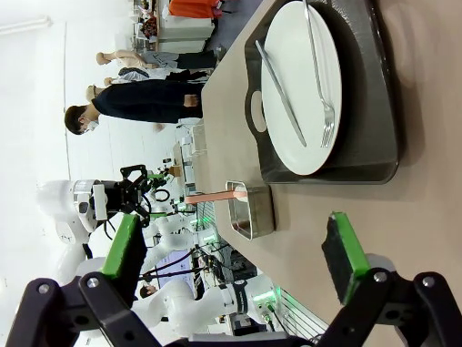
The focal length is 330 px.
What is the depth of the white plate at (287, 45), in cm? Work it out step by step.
Actual span ≈ 25.5 cm
Edges: (301, 2), (301, 174)
Span in pixels = 174 - 2 = 172 px
Depth = focal length × actual span / span in pixels = 330 × 25.5 / 172 = 48.9 cm
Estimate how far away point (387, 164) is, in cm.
32.3
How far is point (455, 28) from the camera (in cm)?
23.1
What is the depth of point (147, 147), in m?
4.493
